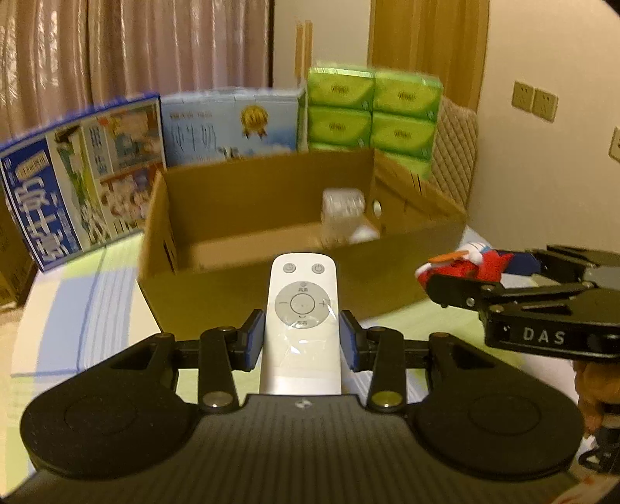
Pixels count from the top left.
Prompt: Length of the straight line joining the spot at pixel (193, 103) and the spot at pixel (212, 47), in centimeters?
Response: They're about 92.6 cm apart.

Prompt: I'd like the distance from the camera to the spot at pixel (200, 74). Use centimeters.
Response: 110.4 cm, roughly.

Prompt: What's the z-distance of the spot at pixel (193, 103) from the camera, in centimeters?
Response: Around 41.9 cm.

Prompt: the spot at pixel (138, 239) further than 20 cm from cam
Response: yes

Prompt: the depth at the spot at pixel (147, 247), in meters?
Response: Roughly 0.221 m from the viewpoint.

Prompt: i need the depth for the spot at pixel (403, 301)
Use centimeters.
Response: 33.1 cm from the camera.

